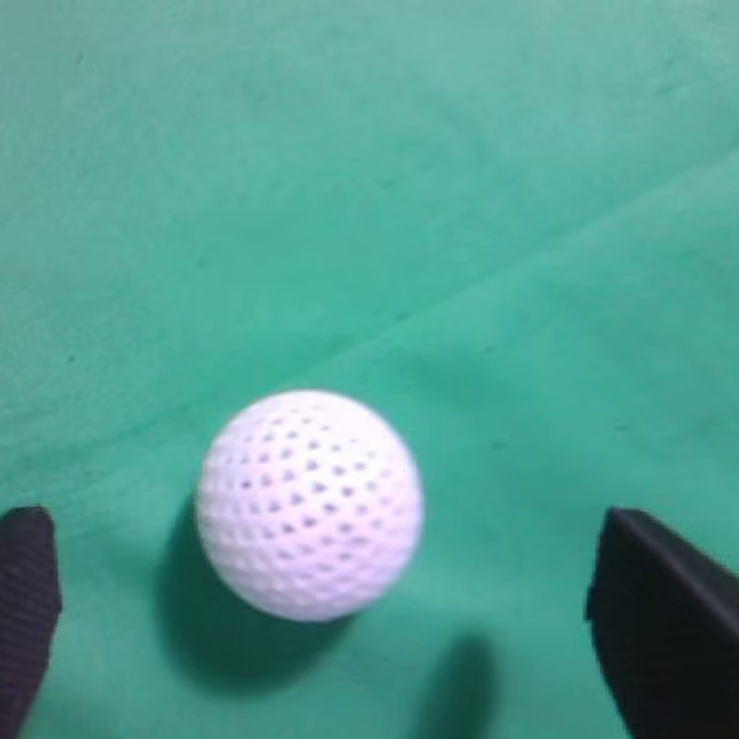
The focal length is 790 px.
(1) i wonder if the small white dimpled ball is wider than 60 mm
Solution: no
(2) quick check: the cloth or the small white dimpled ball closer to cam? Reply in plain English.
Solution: Of the small white dimpled ball and the cloth, the one nearer the lens is the small white dimpled ball.
